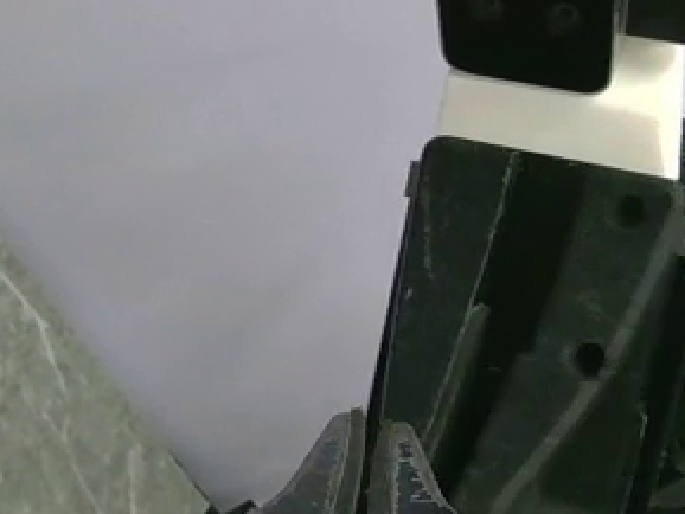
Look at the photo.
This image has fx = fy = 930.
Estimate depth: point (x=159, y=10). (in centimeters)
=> I'd say 79.2 centimeters.
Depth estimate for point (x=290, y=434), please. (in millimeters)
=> It's roughly 859 millimeters from the lens.
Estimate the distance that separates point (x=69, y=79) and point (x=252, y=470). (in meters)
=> Best guess: 0.384 meters.
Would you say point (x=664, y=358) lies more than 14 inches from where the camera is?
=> No.
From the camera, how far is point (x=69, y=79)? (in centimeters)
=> Looks like 81.7 centimeters.
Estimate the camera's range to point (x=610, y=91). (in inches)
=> Estimated at 8.5 inches.
